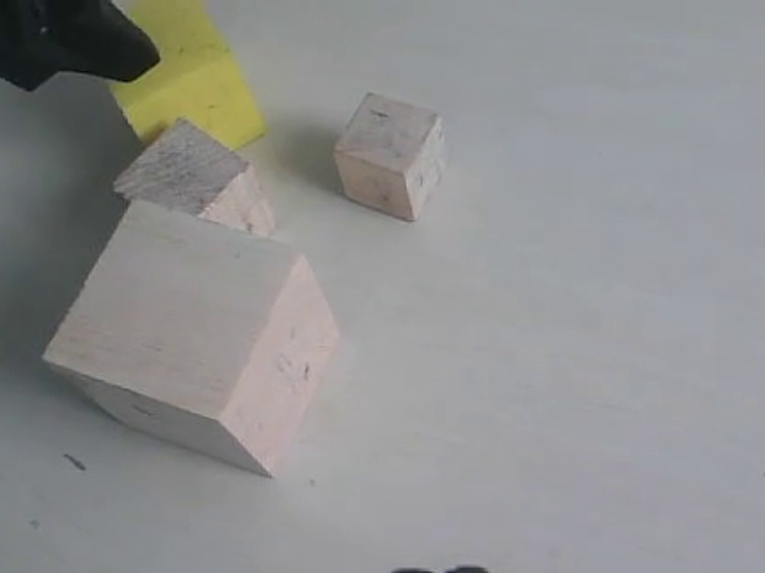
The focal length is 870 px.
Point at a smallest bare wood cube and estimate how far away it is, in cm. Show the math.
Position in the image: (389, 149)
Edges: (371, 207), (409, 106)
Size in pixels = √((409 − 371)² + (207 − 106)²) = 108 px
True size ≈ 5.3 cm
Depth = focal length × true size ÷ size in pixels = 870 × 5.3 ÷ 108 = 42.7 cm
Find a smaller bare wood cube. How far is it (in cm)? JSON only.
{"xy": [189, 172], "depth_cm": 40.3}
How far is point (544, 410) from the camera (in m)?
0.40
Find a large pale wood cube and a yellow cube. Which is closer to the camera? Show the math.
Large pale wood cube: at (201, 336), depth ≈ 34.2 cm
Yellow cube: at (196, 84), depth ≈ 43.0 cm
Comparison: 34.2 < 43.0
Answer: large pale wood cube
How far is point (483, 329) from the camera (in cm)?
42.2
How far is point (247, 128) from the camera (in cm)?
46.9
